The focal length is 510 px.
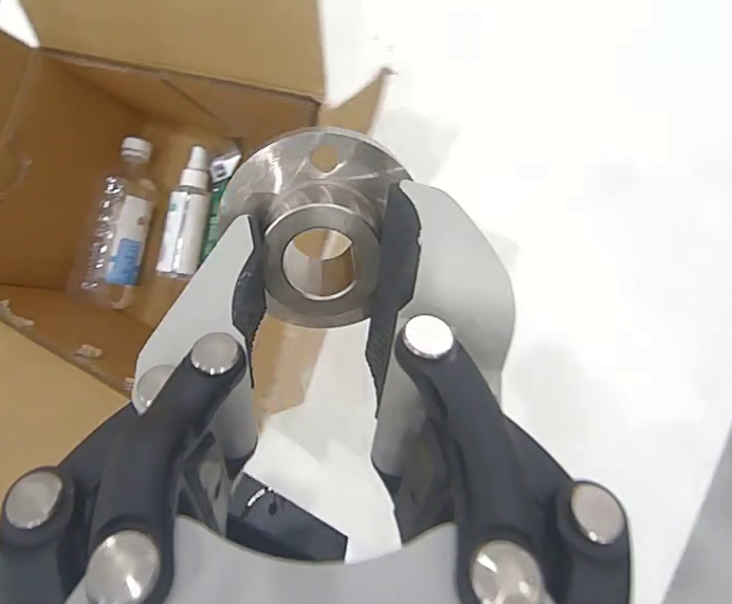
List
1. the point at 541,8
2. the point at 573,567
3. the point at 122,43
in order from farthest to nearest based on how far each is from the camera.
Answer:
the point at 541,8
the point at 122,43
the point at 573,567

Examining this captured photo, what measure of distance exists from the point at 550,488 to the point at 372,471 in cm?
40.7

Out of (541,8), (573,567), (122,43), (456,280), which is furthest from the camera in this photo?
(541,8)

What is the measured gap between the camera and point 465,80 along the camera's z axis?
0.48 m

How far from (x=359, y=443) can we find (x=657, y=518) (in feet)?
0.78

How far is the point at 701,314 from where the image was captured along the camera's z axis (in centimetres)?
40.5

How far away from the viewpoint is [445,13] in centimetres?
49.2

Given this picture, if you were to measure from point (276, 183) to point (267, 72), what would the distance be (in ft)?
0.79

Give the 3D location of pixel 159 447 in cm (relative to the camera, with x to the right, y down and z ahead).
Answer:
(-3.0, 2.1, 7.4)

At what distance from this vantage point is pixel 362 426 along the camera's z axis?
1.548 ft

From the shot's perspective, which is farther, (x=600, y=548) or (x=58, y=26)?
(x=58, y=26)

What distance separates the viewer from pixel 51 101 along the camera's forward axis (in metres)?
0.43

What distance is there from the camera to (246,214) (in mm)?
127

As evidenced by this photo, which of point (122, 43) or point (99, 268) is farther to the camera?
point (99, 268)

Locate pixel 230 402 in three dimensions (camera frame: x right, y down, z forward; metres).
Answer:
(-0.023, 0.017, 0.086)

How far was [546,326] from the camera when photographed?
1.431ft

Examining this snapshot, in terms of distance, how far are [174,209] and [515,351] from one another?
1.162 feet

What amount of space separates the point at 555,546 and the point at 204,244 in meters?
0.49

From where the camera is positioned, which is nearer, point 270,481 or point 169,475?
point 169,475

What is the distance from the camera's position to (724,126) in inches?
16.51

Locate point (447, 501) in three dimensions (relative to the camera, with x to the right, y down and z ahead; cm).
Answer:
(1.1, 2.8, 7.7)

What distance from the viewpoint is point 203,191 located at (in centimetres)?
50.5
